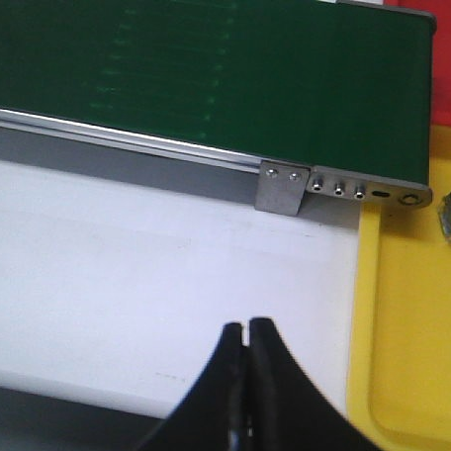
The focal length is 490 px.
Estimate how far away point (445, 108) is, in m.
0.427
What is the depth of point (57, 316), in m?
0.339
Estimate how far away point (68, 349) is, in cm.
33.0
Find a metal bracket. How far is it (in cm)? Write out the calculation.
Location: (283, 182)
Edges: (258, 184), (303, 192)
Span in the image = sqrt((303 - 258)^2 + (192 - 184)^2) = 46 px
True span: about 3.3 cm
Depth = focal length * true span / span in the image = 490 * 3.3 / 46 = 35.2 cm
